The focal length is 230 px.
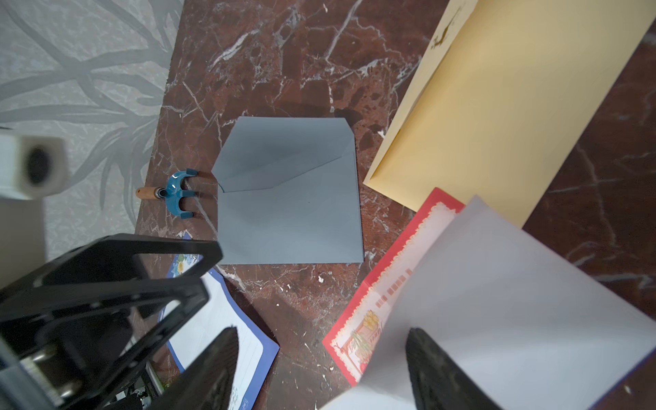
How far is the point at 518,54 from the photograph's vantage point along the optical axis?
15.2cm

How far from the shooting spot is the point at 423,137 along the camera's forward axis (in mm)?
180

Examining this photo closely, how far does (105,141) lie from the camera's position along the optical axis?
1.614ft

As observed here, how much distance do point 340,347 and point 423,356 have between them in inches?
5.73

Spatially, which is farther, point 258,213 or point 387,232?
point 258,213

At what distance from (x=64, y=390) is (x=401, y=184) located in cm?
22.3

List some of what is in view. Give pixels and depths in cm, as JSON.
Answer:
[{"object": "grey envelope", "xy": [291, 213], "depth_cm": 25.1}, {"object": "teal hand rake", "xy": [177, 193], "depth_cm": 39.1}]

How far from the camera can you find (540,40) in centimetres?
14.6

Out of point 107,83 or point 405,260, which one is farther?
point 107,83

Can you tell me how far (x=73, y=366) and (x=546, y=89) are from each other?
297 millimetres

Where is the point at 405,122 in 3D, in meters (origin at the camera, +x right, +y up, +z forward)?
(0.069, 0.064, 0.188)

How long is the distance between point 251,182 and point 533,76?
273 millimetres

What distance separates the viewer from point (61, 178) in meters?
0.14

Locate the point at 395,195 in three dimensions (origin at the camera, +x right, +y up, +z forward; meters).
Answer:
(0.061, 0.009, 0.188)

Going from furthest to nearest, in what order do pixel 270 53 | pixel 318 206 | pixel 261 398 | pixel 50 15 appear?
pixel 50 15
pixel 270 53
pixel 261 398
pixel 318 206

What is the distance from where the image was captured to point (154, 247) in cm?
17.4

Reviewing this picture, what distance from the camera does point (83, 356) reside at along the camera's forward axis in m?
0.11

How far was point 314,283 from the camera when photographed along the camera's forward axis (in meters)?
0.23
